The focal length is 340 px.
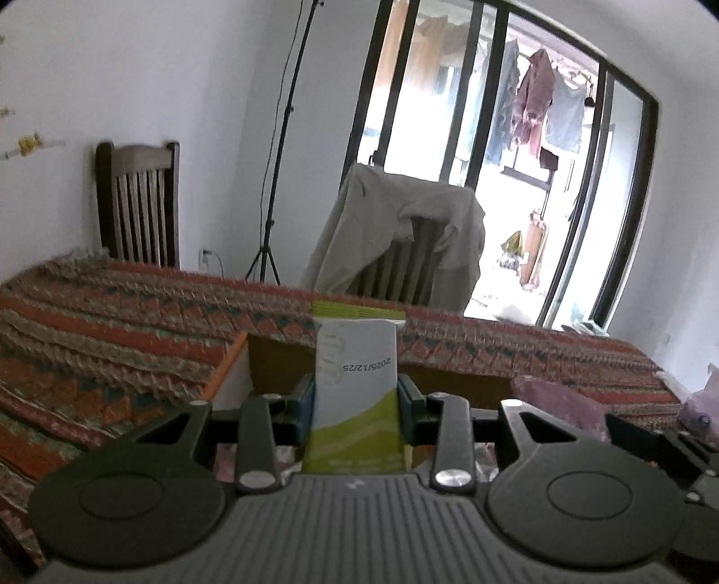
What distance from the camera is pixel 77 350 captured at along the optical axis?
286mm

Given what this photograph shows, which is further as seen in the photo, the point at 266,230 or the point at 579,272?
the point at 579,272

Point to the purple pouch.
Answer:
(557, 400)

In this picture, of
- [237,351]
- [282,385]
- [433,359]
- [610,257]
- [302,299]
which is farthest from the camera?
[610,257]

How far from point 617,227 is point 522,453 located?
2.965 meters

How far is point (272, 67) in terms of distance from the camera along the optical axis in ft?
4.700

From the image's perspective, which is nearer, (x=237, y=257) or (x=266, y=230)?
(x=266, y=230)

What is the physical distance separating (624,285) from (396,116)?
2238mm

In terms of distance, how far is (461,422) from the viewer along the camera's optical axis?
8.4cm

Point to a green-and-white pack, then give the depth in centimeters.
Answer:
[355, 382], 12.1 centimeters

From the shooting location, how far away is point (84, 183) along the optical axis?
0.520 metres

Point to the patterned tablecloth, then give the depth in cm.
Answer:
(113, 324), 35.3 cm

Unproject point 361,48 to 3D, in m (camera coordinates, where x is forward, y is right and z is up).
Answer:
(1.485, 0.022, 1.392)

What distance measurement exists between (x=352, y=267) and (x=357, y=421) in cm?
101.5

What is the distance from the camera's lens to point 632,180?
1.887 meters

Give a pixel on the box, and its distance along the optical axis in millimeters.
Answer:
(279, 360), 301 millimeters

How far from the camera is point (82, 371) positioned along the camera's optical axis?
26.3cm

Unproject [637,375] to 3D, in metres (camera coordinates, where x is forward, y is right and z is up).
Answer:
(0.516, 0.597, -0.161)

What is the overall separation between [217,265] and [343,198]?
0.808 m

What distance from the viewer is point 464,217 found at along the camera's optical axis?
1.059 m

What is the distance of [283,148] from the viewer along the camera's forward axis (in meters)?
1.609
